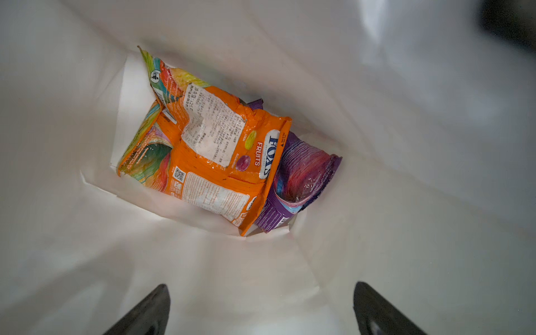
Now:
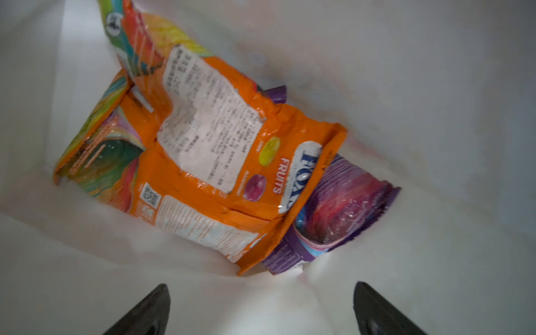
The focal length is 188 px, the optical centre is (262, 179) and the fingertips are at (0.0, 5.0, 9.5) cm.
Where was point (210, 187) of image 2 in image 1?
[215, 163]
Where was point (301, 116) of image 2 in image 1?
[268, 115]
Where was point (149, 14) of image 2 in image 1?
[173, 68]
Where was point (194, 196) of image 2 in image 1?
[205, 170]
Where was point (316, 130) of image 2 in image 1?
[276, 122]
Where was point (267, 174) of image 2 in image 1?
[250, 154]
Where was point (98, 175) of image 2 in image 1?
[144, 168]
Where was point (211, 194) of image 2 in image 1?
[216, 168]
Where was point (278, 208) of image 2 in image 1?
[258, 174]
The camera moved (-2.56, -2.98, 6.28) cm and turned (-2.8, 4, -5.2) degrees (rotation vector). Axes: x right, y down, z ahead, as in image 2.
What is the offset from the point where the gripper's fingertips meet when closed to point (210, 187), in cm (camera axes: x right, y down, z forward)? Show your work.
In image 1: (215, 163)
Lens distortion: small, but non-square pixels can throw off triangulation
Depth by eye ≈ 11.8 cm
Right of the camera = (x - centre x) · depth / focal length = (210 - 262) · 11.8 / 188 = -3.3 cm
Down from the camera = (y - centre y) · depth / focal length = (187 - 179) · 11.8 / 188 = 0.5 cm
Offset = (right, down, depth) - fingertips = (-3.3, 0.5, 11.8) - (0.0, 5.0, 9.5) = (-3.3, -4.5, 2.3) cm
Between the fingers? no
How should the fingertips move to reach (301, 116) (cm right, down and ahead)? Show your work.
In image 1: (268, 115)
Lens distortion: small
Corrected for the turn = (268, 115) rotated by (2.8, -4, 5.2) degrees = (261, 105)
Disparity in x = 261 - 301 = -40 px
Pixels from centre = 261 - 262 = -1 px
Depth = (focal length · move right - pixels from centre · move ahead) / disparity = (188 · (-2.56) - (-1) · 6.28) / (-40) = (-481.28 - (-6.28)) / (-40) = -475 / (-40) = 11.9 cm
Right of the camera ≈ 2.5 cm
Down from the camera ≈ -3.7 cm
Offset = (right, down, depth) - fingertips = (2.5, -3.7, 11.9) - (0.0, 5.0, 9.5) = (2.5, -8.7, 2.4) cm
Between the fingers? no
